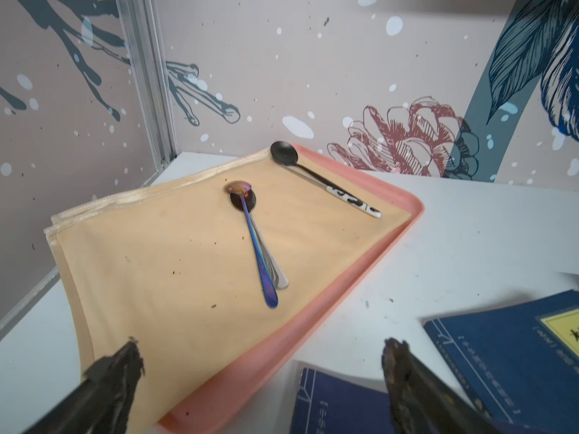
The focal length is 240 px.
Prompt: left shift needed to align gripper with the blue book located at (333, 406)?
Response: No.

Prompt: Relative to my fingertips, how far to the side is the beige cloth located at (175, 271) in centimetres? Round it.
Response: 9 centimetres left.

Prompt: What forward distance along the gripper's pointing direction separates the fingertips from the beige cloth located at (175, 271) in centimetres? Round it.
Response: Roughly 14 centimetres.

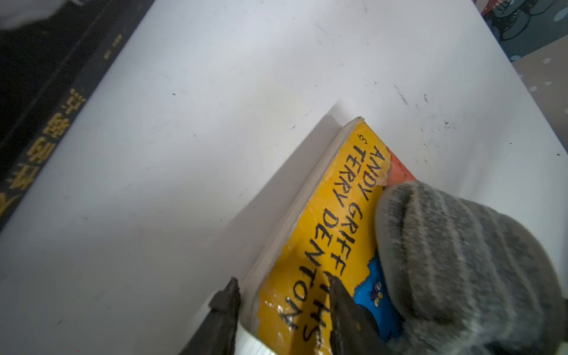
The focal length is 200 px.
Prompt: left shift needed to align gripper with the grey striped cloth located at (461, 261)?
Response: No.

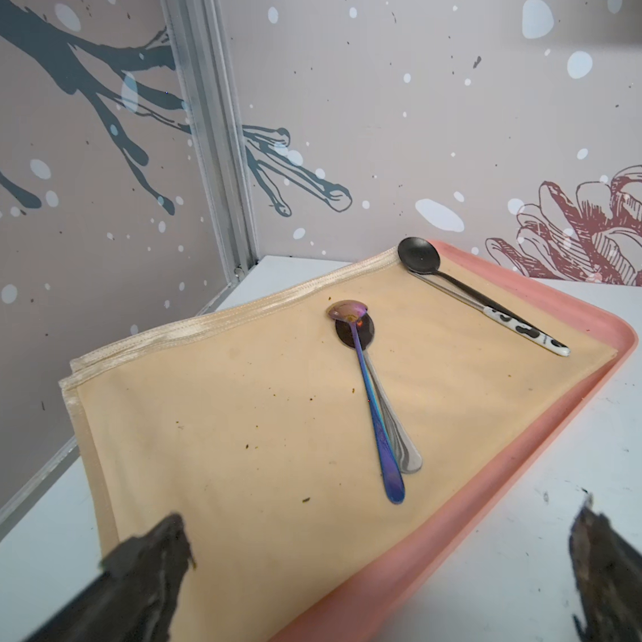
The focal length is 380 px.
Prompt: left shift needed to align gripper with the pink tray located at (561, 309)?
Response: No.

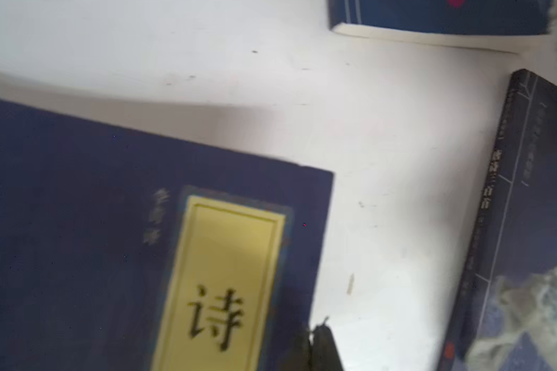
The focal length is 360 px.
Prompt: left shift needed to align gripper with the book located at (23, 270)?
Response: Yes.

